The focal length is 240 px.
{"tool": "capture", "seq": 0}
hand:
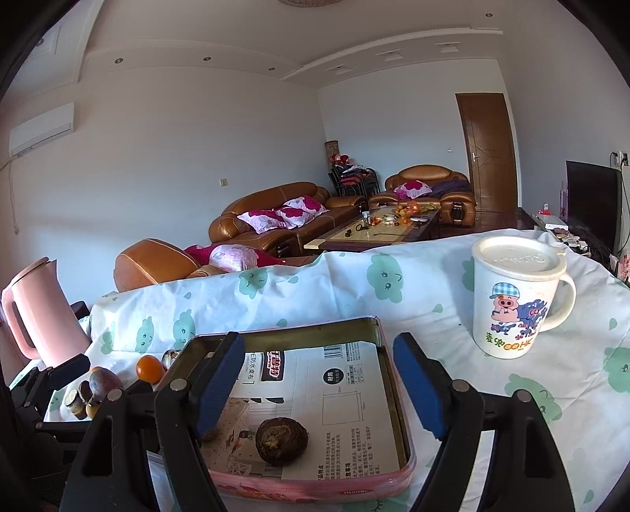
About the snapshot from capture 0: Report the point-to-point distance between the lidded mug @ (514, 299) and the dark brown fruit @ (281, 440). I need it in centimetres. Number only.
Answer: 20
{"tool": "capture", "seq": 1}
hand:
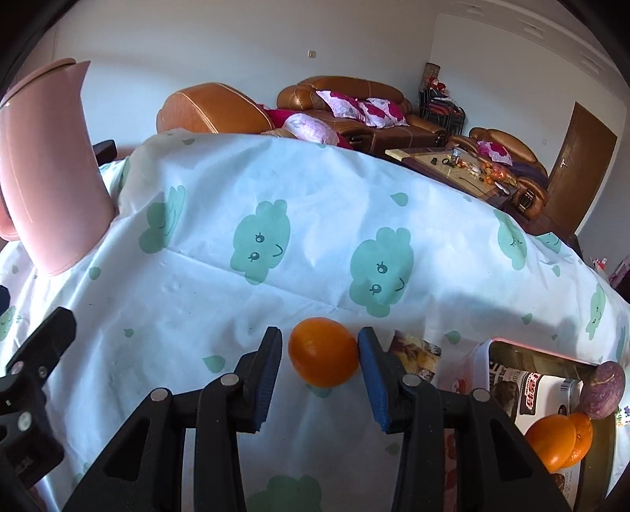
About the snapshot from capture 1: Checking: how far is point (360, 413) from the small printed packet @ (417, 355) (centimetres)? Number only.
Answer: 5
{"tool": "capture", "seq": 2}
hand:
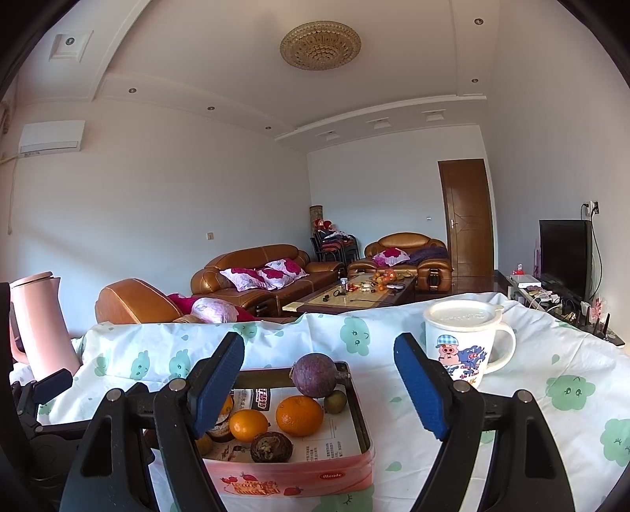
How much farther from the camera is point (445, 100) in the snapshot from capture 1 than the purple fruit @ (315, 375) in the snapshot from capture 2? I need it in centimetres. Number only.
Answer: 243
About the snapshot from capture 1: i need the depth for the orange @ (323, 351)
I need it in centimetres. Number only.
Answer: 10
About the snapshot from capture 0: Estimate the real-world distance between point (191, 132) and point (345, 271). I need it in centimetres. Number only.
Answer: 293
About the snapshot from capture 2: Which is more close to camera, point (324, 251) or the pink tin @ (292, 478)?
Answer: pink tin @ (292, 478)
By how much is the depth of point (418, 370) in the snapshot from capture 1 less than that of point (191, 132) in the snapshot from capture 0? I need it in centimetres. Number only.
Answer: 210
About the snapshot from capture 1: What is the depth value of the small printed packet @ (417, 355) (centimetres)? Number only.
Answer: 11
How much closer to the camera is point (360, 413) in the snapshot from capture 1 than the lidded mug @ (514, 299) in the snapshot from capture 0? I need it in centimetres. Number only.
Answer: 3
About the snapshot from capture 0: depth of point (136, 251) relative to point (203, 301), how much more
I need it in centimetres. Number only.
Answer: 81
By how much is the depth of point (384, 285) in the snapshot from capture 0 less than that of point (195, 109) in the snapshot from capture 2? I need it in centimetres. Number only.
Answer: 208
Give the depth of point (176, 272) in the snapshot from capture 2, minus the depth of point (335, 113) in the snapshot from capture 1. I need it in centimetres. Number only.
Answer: 59
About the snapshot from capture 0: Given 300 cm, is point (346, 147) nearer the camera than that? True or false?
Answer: False.
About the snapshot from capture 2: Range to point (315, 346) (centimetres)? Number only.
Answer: 34
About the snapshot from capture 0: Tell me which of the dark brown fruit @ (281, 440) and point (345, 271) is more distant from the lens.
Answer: point (345, 271)
